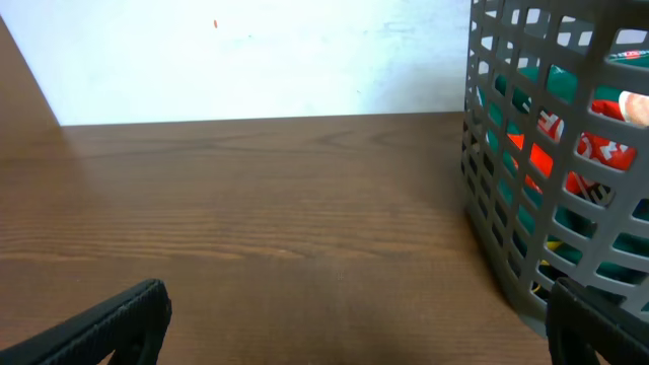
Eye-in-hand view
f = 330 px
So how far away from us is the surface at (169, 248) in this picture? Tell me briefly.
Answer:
Approximately 13.6 inches.
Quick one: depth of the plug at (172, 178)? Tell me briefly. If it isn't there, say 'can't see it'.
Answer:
can't see it
